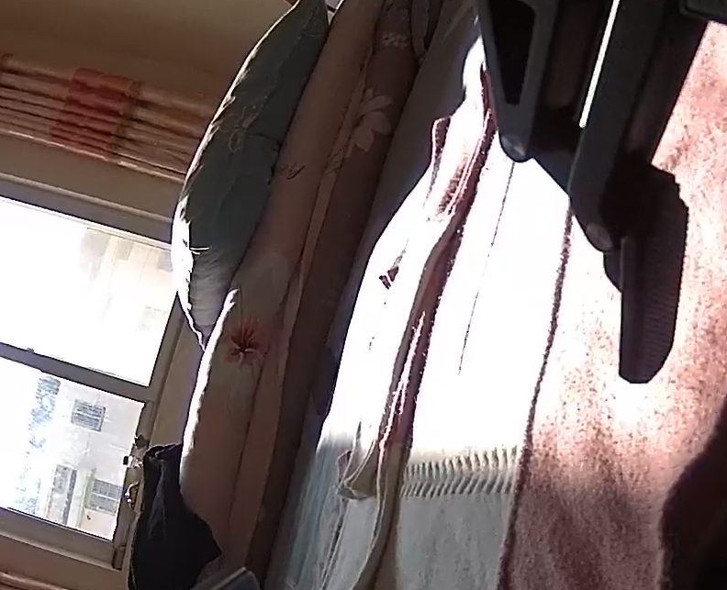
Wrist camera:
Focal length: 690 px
nearest to cam (pixel <550, 196>|the teal pillow) = Pixel <550, 196>
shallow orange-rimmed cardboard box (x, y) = Not visible
